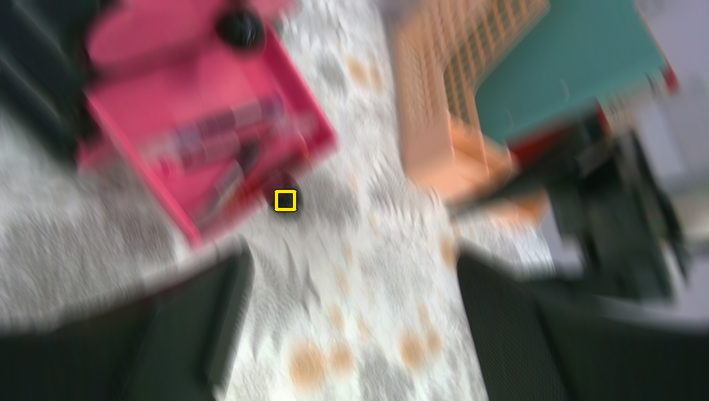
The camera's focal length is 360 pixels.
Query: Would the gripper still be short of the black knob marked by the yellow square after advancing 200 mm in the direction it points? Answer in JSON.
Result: {"value": false}
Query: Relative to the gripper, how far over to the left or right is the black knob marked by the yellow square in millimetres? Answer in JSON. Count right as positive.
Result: {"right_mm": -55}
